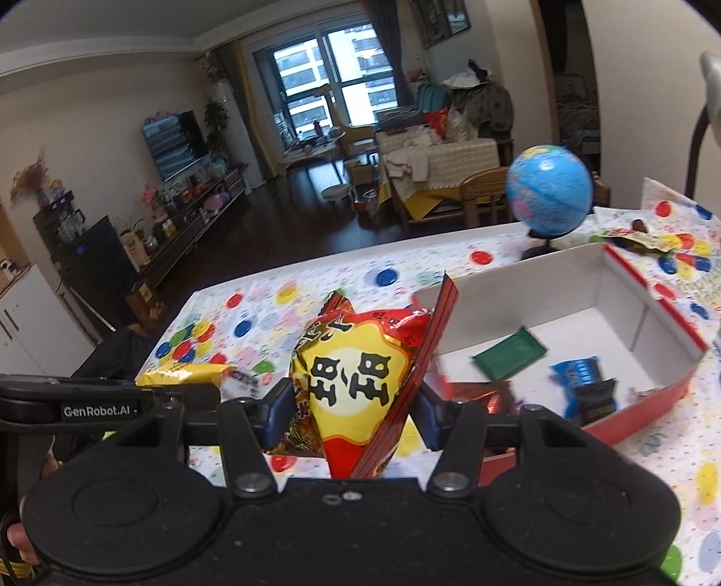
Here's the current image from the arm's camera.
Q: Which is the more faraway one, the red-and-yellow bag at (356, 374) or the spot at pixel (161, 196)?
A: The spot at pixel (161, 196)
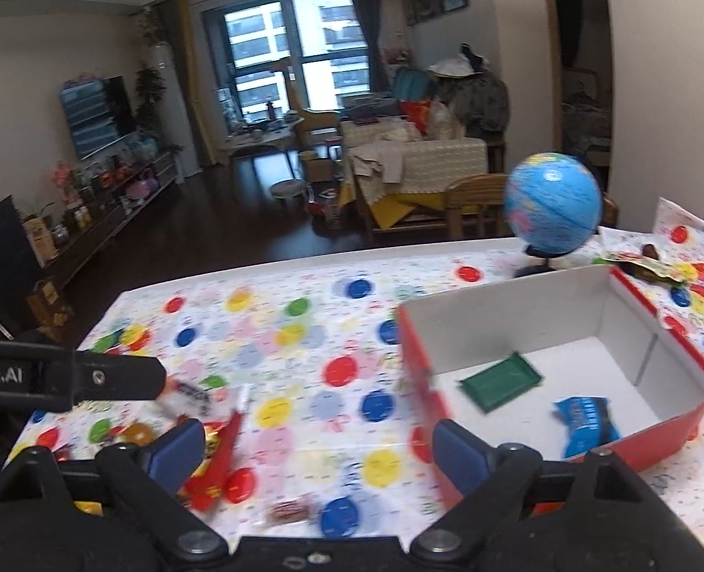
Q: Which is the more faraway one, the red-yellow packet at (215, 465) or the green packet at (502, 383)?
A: The green packet
